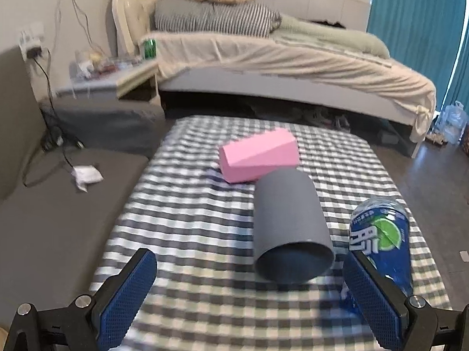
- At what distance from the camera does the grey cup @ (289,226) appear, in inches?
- That's 7.3in.
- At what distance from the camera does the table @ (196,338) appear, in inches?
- That's 6.5in.
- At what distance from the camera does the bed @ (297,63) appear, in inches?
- That's 47.4in.
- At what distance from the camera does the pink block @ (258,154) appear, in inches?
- That's 11.6in.
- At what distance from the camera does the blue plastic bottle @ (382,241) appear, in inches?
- That's 7.1in.
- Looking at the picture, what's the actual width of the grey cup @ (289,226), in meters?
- Probably around 0.064m.
